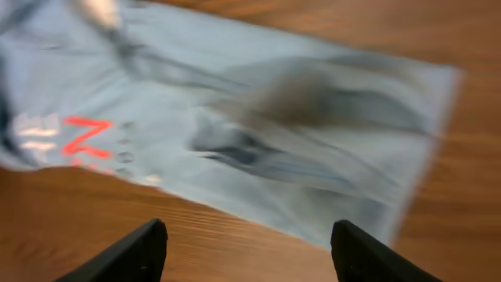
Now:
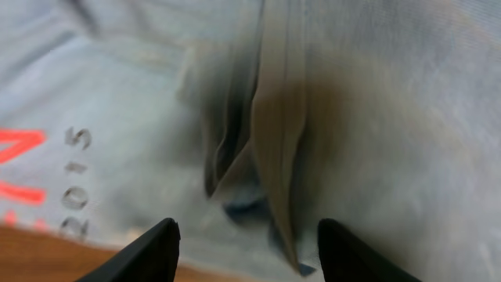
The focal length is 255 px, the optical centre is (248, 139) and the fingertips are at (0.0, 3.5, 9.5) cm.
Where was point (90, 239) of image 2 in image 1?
[132, 180]
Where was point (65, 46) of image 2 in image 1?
[118, 82]
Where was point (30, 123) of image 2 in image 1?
[105, 114]
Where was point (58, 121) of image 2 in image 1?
[117, 113]
